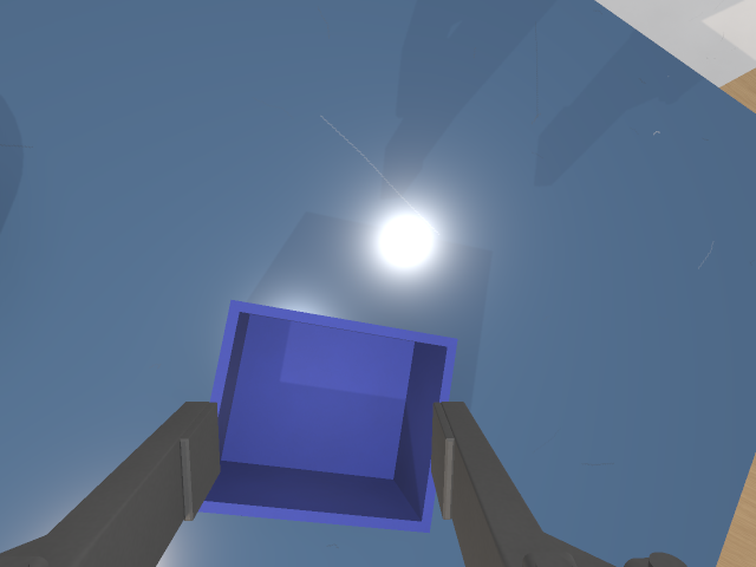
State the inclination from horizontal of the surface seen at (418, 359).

90 deg

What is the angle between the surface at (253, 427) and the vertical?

90 deg

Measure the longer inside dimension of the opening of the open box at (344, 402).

3 in

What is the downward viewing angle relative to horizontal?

78 deg

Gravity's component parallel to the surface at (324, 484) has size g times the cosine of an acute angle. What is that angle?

0 deg

